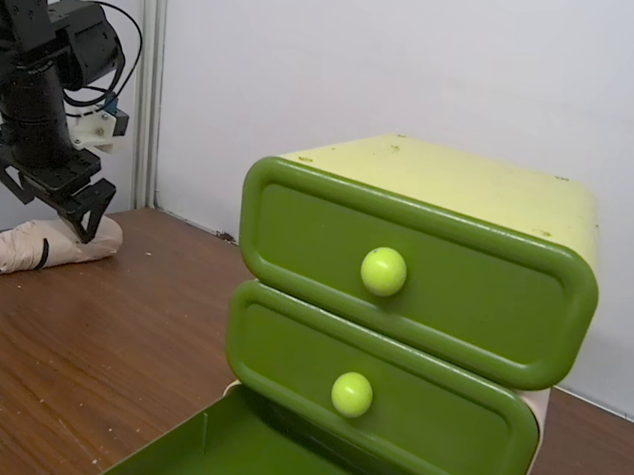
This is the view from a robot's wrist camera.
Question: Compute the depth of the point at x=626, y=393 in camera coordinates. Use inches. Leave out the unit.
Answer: 22.3

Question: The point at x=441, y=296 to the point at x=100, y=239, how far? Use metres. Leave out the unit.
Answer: 0.534

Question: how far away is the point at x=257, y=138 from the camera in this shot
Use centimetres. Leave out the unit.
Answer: 77.7

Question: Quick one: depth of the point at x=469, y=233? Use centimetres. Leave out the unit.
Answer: 24.3

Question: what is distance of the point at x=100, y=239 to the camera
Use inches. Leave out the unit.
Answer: 26.0

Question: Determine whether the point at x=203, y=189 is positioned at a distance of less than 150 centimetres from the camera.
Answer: Yep

